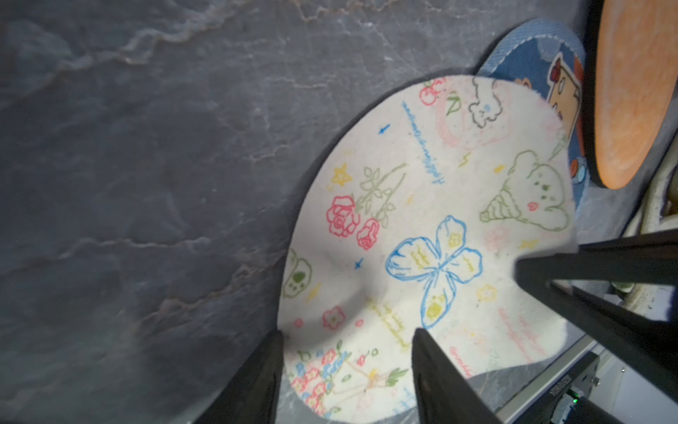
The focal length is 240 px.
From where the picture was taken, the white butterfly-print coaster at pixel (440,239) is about 11.4 centimetres away.
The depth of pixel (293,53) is 7.9 centimetres.
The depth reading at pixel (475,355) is 13.4 centimetres.
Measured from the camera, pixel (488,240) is 12.1 centimetres away.
